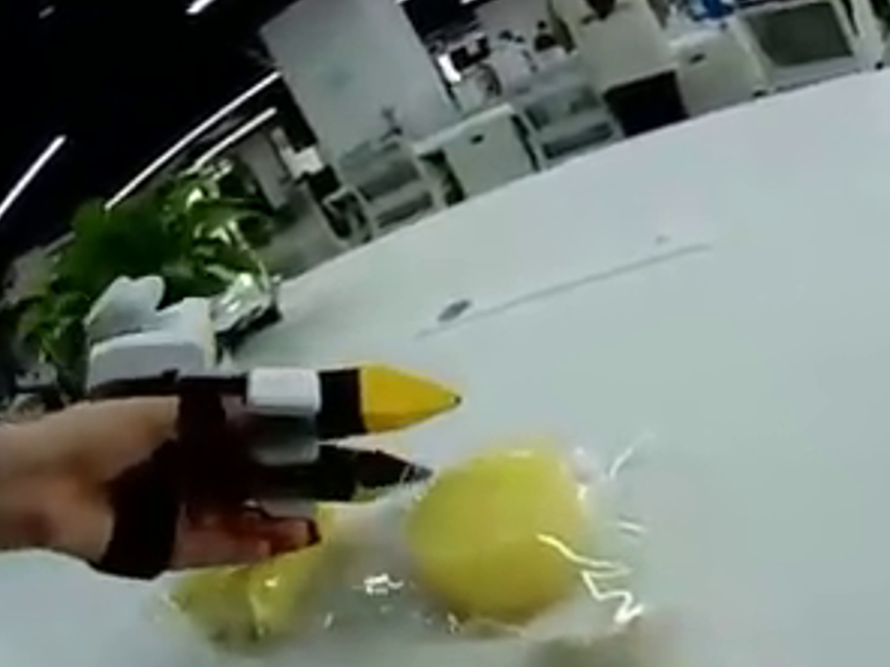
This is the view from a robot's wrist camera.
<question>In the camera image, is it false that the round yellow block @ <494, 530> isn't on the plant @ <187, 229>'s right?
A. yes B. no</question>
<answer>A.</answer>
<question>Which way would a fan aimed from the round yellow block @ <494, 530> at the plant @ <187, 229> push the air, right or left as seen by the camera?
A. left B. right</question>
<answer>A.</answer>
